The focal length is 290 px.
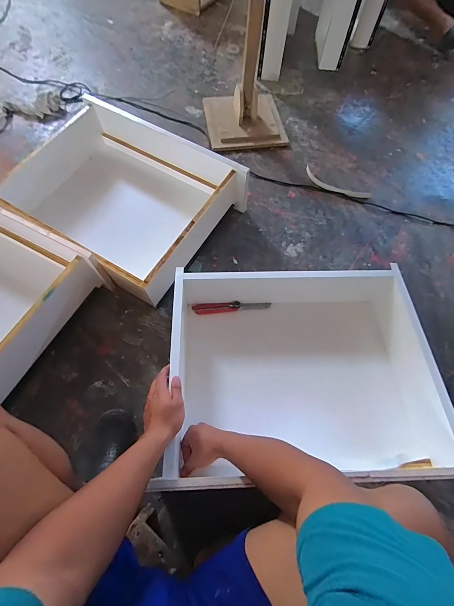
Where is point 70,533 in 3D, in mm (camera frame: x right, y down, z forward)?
(-188, 277, 353)

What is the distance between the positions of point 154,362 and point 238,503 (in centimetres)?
40.2

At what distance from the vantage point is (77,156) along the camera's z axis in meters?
1.071

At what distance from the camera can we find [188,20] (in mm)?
1591

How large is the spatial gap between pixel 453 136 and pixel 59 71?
1.808m

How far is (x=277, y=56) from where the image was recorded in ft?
4.348

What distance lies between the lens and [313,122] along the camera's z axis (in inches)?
49.67

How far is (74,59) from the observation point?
1417 mm

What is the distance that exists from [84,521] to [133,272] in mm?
984

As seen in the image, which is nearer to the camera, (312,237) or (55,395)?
(55,395)

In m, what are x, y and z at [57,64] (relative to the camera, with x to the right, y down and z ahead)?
(-0.802, -1.124, 1.390)

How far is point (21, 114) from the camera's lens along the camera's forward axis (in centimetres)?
123.0

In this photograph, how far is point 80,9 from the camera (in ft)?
5.478

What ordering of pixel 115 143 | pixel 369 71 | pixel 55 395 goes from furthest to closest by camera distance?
pixel 369 71
pixel 115 143
pixel 55 395

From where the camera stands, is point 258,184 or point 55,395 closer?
point 55,395

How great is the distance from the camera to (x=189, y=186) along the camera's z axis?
45.14 inches

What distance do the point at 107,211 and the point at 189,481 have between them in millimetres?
1018

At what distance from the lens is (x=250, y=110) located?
1185 mm

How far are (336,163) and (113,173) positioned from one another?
87.4 centimetres

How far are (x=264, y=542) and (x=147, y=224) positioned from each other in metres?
1.094

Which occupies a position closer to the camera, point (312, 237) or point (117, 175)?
point (312, 237)

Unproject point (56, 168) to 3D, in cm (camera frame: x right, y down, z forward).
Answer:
(-60.2, -47.3, 103.9)

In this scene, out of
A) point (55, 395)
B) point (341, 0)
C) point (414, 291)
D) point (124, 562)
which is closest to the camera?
point (124, 562)
